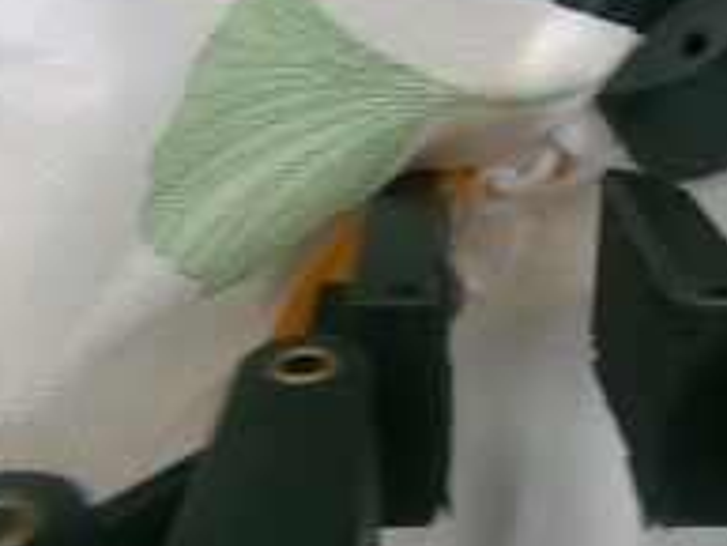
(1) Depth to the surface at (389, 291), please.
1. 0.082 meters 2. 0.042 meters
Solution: 1. 0.082 meters
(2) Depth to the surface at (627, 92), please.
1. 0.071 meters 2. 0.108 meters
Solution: 2. 0.108 meters
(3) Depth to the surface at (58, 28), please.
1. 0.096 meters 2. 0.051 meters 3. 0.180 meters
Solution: 3. 0.180 meters
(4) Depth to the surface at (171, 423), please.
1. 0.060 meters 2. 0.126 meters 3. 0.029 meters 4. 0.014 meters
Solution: 2. 0.126 meters
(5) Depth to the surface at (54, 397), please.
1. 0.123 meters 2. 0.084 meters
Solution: 1. 0.123 meters
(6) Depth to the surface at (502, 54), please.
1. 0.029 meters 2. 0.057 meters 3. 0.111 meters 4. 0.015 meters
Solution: 3. 0.111 meters
